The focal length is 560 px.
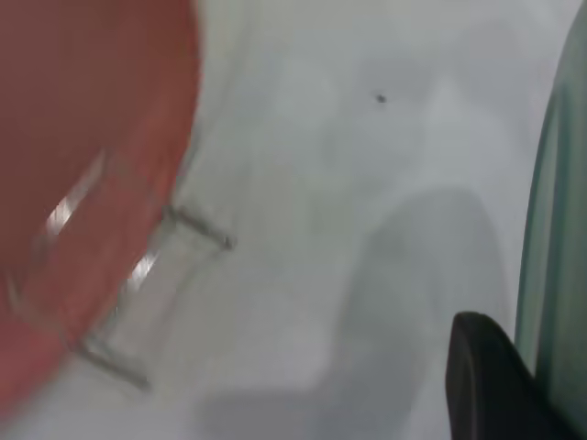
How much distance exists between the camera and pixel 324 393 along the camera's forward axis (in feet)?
0.938

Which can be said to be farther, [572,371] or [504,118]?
[504,118]

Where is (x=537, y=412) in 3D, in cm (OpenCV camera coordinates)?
(3.6, 2.8, 8.7)

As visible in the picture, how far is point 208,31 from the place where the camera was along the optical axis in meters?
0.335

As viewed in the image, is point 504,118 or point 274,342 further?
point 504,118

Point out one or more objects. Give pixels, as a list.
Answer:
- salmon plate (83,137)

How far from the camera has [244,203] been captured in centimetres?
30.9

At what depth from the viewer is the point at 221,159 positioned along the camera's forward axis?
1.032ft

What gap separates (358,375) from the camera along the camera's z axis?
29.0 cm

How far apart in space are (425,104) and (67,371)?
9.62 inches

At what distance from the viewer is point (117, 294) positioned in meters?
0.289

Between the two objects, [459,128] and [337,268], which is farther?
[459,128]

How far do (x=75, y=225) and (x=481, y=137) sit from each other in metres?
0.229

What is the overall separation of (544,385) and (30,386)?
0.235 meters

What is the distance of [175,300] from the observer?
0.292 meters

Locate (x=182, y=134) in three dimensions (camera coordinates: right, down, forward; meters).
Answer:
(-0.060, -0.048, 0.291)

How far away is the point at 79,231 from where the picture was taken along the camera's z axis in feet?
0.871

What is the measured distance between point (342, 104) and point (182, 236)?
0.396ft
